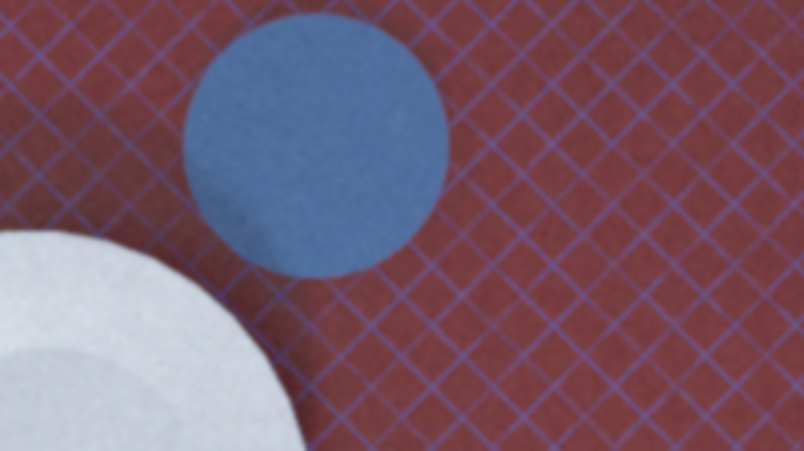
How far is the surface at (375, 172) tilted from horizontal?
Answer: 0 deg
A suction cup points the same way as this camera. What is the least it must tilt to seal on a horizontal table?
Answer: 2 deg
